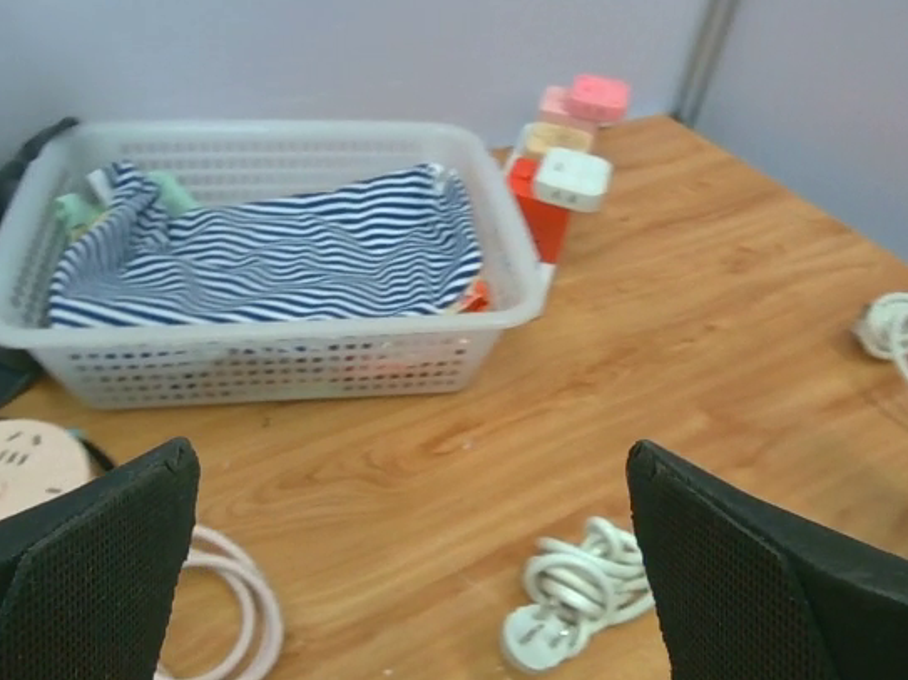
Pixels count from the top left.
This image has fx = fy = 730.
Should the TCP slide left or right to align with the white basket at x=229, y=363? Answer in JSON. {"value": "left"}
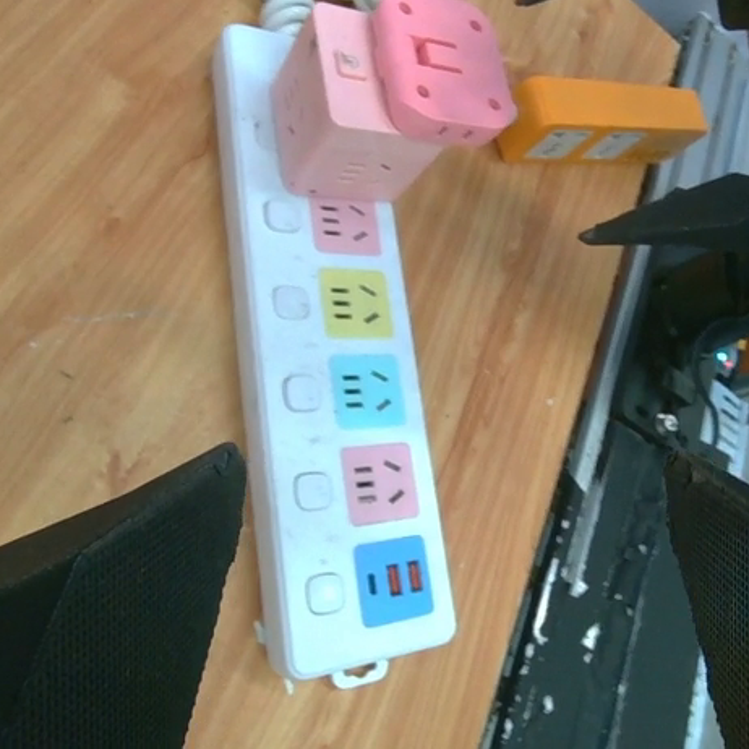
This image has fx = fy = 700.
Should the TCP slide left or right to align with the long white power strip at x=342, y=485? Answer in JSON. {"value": "left"}
